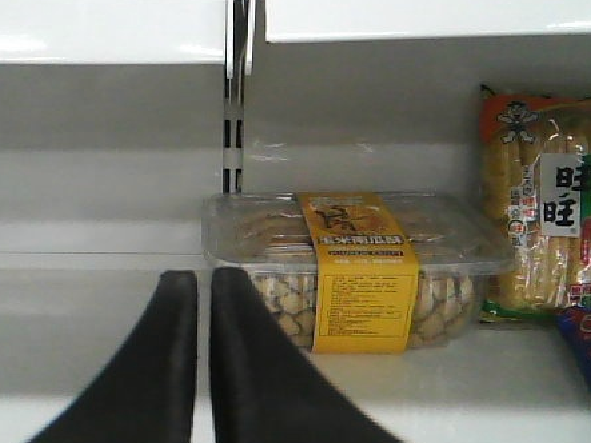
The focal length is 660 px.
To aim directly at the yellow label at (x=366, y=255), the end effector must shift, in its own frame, down.
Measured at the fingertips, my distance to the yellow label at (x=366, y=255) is 38.8 centimeters.
